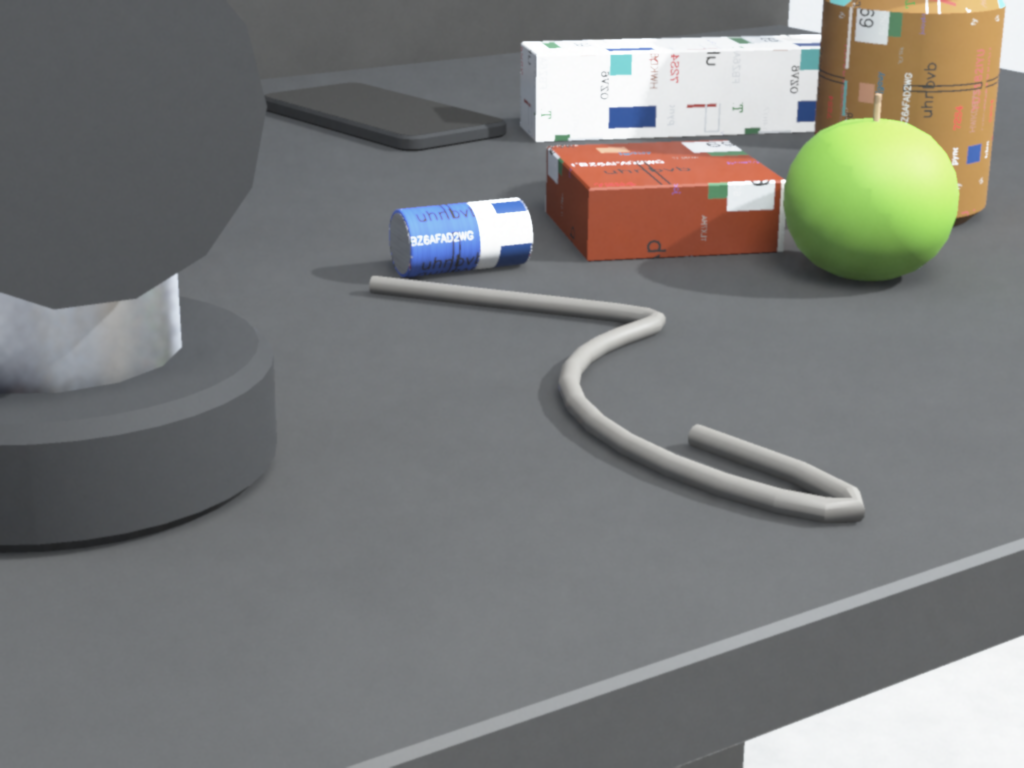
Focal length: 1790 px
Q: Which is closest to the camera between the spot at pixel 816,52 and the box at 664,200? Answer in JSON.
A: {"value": "box at 664,200"}
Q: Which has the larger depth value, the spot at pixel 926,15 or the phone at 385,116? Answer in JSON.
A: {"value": "phone at 385,116"}
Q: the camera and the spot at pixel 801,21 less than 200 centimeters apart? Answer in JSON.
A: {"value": false}
